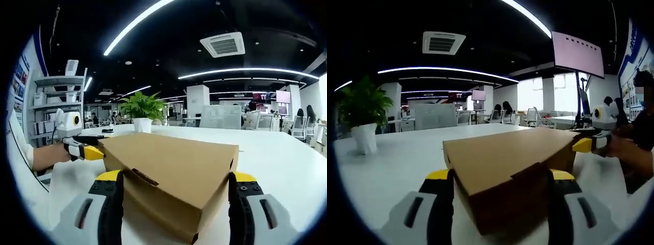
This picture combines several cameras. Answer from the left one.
the potted green plant at (x=142, y=110) observed depth - 74.6 cm
pixel (x=189, y=199) depth from viewpoint - 6.2 cm
true distance pixel (x=256, y=159) to the potted green plant at (x=142, y=110) - 72.5 cm
pixel (x=171, y=103) depth estimate - 558.5 cm
larger camera distance pixel (x=223, y=109) or pixel (x=178, y=161) - pixel (x=223, y=109)
straight-line distance pixel (x=194, y=128) to pixel (x=189, y=199) - 106.1 cm
pixel (x=194, y=128) depth (from camera) - 110.0 cm
